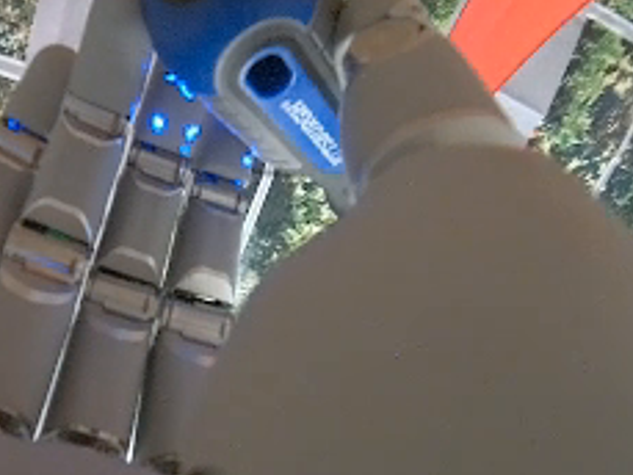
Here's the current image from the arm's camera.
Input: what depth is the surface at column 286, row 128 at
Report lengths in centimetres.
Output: approx. 12.2 centimetres
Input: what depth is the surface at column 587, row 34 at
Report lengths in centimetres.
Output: approx. 67.4 centimetres
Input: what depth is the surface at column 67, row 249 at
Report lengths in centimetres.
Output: approx. 10.6 centimetres
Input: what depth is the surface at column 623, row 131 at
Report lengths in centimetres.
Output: approx. 75.1 centimetres
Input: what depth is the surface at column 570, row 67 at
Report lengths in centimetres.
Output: approx. 67.8 centimetres
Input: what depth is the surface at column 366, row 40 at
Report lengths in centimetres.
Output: approx. 10.5 centimetres
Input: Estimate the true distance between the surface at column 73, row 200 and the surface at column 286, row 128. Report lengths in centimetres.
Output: approx. 4.3 centimetres
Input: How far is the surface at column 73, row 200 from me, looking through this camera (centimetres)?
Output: approx. 11.0 centimetres
